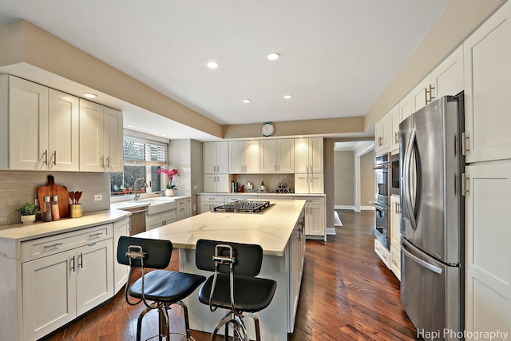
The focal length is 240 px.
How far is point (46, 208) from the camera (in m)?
2.332
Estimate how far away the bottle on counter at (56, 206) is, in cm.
238.9
